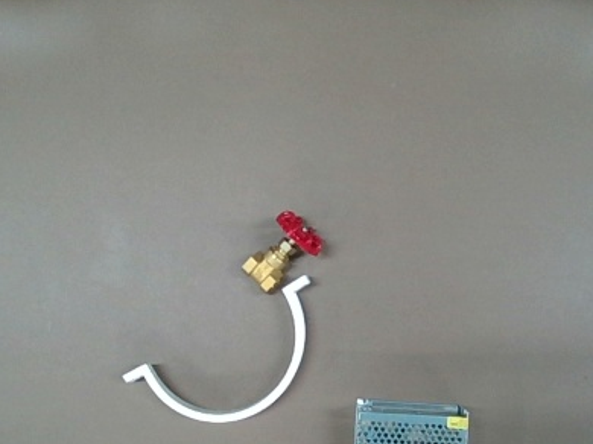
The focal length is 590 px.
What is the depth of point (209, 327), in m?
0.58
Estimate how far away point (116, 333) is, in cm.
58.0
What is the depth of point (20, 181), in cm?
58.6
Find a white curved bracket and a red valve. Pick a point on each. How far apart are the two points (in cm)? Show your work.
White curved bracket: at (146, 374), depth ≈ 55.5 cm
Red valve: at (301, 234), depth ≈ 53.4 cm
Difference across the image ≈ 19.5 cm
Depth difference = 55.5 − 53.4 = 2.1 cm
Total distance = √(difference across the image² + depth difference²) = √(19.5² + 2.1²) = 19.6 cm
